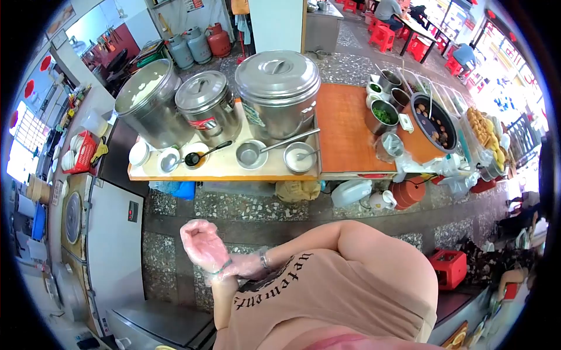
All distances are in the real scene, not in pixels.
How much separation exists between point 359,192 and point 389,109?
0.633 metres

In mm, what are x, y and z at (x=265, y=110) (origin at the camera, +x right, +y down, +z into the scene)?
(-72, -333, 840)

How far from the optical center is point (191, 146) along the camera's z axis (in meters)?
1.009

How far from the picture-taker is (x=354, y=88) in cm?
94.4

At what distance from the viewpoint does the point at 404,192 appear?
4.252 feet

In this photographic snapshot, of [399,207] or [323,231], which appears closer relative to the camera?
[323,231]

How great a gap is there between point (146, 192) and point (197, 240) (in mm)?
1630

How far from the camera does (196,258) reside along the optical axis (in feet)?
0.918

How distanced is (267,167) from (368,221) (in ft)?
3.381

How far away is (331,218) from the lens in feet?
4.850

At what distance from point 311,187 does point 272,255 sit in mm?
689

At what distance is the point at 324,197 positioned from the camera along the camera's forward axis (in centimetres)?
147.7

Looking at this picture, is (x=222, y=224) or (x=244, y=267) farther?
(x=222, y=224)

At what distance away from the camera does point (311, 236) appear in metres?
0.373

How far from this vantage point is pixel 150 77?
2.530 ft

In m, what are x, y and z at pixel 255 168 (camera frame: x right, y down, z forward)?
(-0.131, -0.053, 0.966)

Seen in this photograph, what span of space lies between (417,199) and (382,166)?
0.948m

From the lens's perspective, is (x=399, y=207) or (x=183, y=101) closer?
(x=183, y=101)

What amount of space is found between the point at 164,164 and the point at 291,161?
77.2 cm

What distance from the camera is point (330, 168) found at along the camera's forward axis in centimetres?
80.8

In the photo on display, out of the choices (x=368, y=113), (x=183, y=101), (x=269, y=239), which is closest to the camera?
(x=183, y=101)

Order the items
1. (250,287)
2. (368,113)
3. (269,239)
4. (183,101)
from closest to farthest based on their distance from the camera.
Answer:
(250,287)
(183,101)
(368,113)
(269,239)

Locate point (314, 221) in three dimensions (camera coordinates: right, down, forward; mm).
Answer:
(293, 373, 1484)
